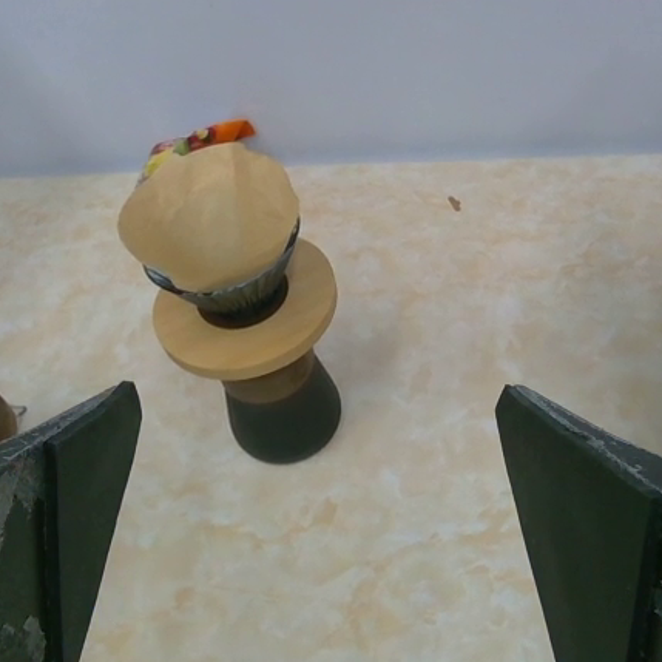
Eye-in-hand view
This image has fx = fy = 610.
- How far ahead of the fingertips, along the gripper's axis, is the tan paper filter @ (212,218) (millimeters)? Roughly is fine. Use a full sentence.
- Looking down the gripper's axis, the fingertips are behind the tan paper filter @ (212,218) by 176 mm.
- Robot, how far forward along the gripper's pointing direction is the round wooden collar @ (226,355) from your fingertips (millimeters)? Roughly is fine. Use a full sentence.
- Moving straight along its axis, the tool tip reaches the level of the round wooden collar @ (226,355) after 132 mm.
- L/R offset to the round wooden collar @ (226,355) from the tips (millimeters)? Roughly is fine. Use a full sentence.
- Centering the tool tip on the round wooden collar @ (226,355) calls for a sideways translation of 59 mm left.
